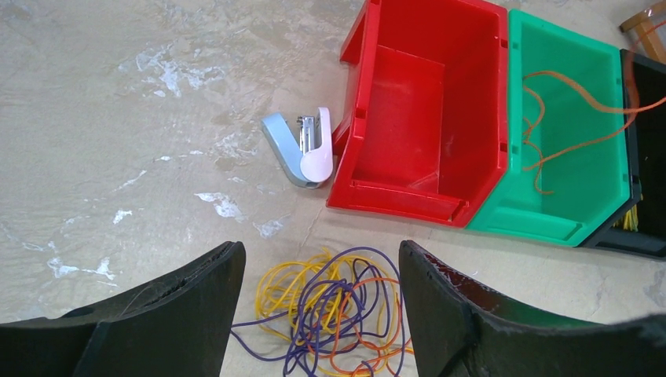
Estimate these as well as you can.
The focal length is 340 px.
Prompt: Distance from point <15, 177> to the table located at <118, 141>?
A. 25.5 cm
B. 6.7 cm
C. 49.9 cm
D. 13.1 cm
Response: B.

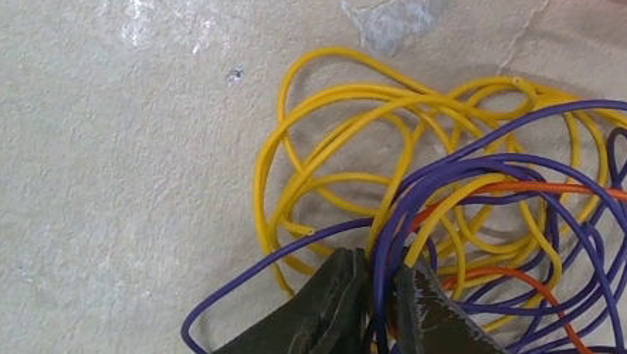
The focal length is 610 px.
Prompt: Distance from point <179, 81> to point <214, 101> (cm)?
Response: 0.9 cm

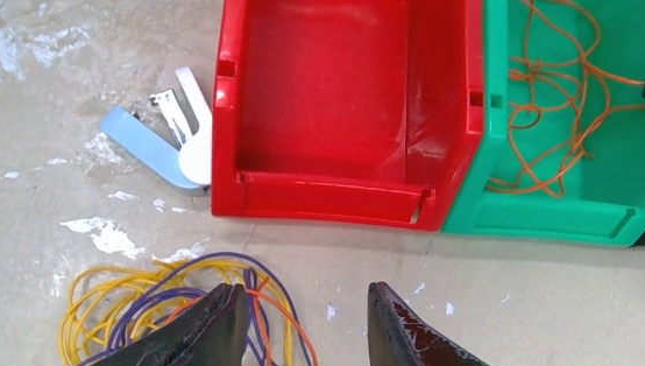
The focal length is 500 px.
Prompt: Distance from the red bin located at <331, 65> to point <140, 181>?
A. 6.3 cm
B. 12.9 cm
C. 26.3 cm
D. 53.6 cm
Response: B.

